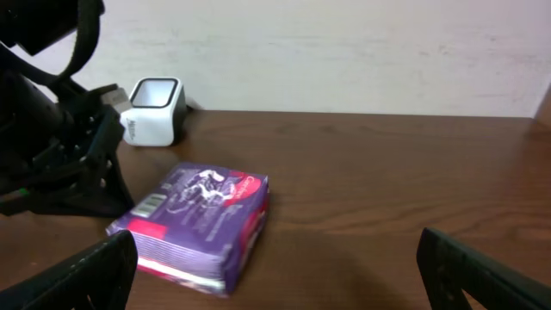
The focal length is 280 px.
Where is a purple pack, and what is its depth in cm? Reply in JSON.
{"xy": [194, 224], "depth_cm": 24.0}
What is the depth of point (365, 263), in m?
0.279
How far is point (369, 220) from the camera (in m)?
0.329
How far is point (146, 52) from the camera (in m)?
0.542
